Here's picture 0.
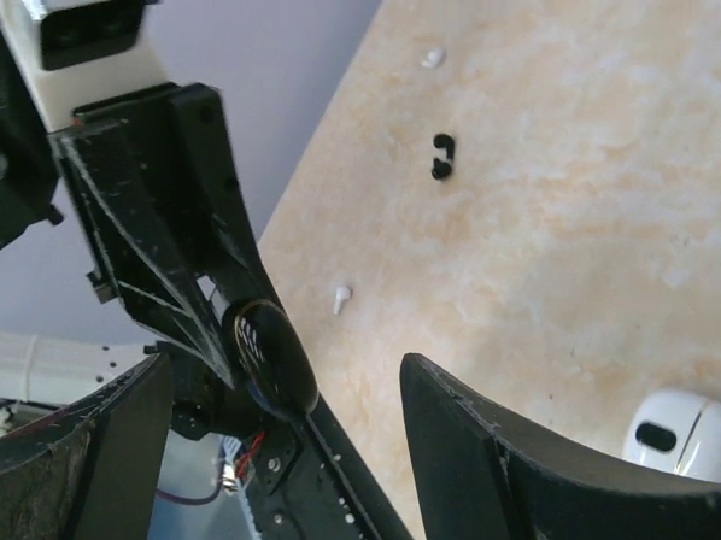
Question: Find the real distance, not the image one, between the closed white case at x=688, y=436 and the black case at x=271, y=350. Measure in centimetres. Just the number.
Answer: 20.4

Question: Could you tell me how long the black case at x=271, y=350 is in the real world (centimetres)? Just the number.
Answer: 4.9

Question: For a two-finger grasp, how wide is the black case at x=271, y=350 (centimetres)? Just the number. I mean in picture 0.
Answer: 2.4

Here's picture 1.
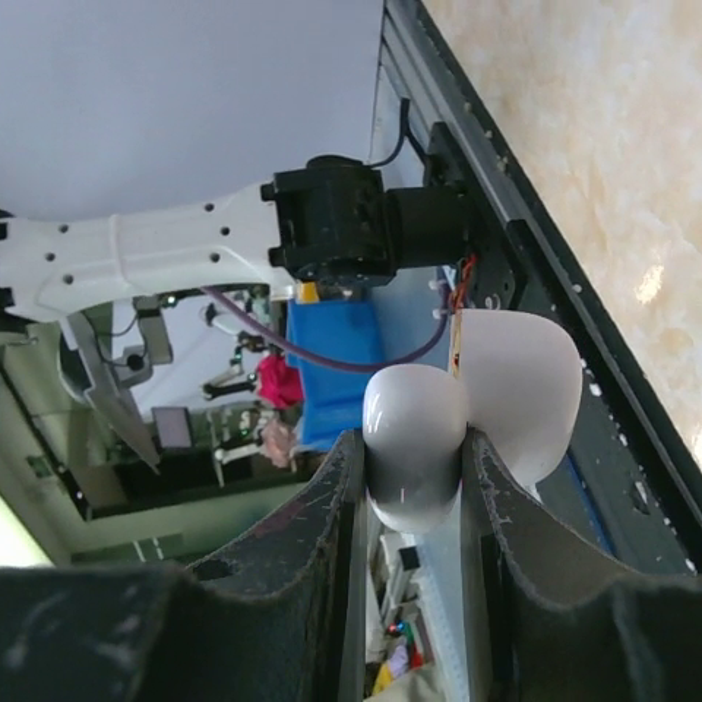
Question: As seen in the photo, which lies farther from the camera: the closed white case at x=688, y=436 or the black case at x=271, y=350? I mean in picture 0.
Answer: closed white case

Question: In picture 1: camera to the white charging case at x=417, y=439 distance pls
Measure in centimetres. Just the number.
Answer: 12.6

